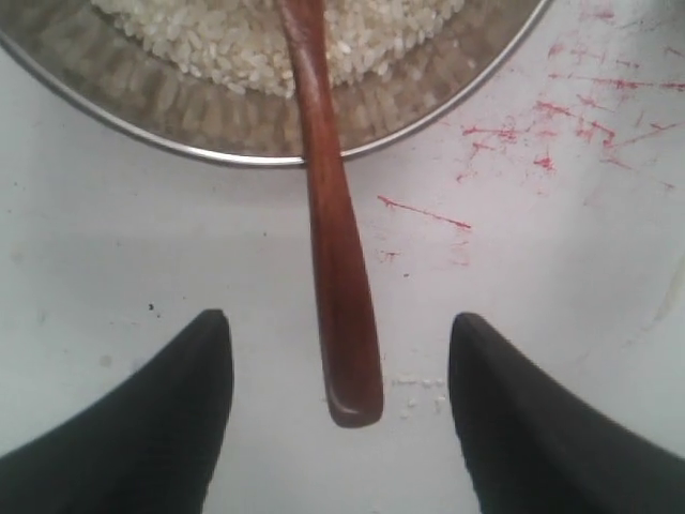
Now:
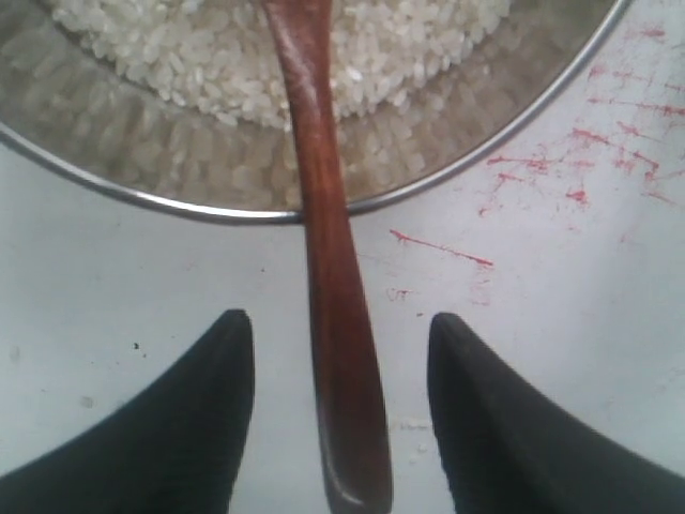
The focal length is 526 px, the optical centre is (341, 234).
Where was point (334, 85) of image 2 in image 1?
[328, 57]
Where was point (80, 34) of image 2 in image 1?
[114, 16]
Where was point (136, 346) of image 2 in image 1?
[151, 307]
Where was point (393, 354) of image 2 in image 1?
[383, 313]
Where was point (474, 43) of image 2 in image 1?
[444, 19]
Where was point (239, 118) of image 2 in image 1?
[246, 87]
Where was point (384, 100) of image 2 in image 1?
[370, 70]
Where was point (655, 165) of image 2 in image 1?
[611, 134]
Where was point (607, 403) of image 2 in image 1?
[579, 357]
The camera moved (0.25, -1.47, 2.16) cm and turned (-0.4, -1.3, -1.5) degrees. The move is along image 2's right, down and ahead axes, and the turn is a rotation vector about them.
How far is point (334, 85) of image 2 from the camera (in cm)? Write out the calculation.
Same point in image 1: (328, 57)
Lens distortion: small
Without the rotation = (328, 57) rotated by (0.4, 1.3, 1.5) degrees = (345, 53)
Shift in y = 53 − 85 = -32 px
Pixels from centre = 53 − 234 = -181 px
Depth = (focal length × move down − pixels from centre × move ahead) / shift = (526 × (-1.47) − (-181) × 2.16) / (-32) = (-773.22 − (-390.96)) / (-32) = -382.26 / (-32) = 11.9 cm
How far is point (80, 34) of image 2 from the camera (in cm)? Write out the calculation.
Same point in image 1: (114, 16)
Lens distortion: small
Without the rotation = (114, 16) rotated by (0.4, 1.3, 1.5) degrees = (133, 8)
Shift in x = 133 − 80 = 53 px
Pixels from centre = 133 − 341 = -208 px
Depth = (focal length × move right − pixels from centre × move ahead) / shift = (526 × 0.25 − (-208) × 2.16) / 53 = (131.5 − (-449.28)) / 53 = 580.78 / 53 = 11.0 cm
